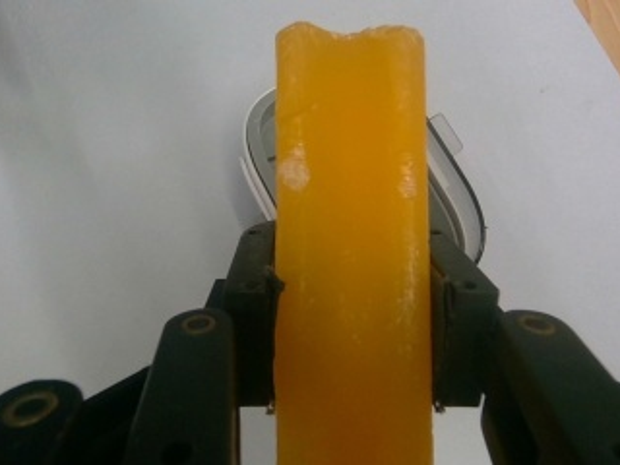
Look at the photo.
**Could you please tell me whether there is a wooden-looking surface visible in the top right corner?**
Yes, there is.

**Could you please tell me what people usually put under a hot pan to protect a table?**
A trivet

**Of the point at (392, 142) and the point at (216, 186), which has the smaller depth? Format: JSON**
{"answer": "point at (392, 142)"}

**From the camera, how far is the point at (498, 105)? Give it in cm. Format: JSON**
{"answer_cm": 26.3}

**For this photo, is the point at (121, 289) or the block at (351, 241) closer to the camera? Format: JSON**
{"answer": "block at (351, 241)"}

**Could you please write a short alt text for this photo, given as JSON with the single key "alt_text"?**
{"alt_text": "A black robotic gripper holding a translucent orange bar above a white surface, with a grey and clear rounded object behind it."}

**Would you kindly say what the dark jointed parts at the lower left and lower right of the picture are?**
Gripper fingers

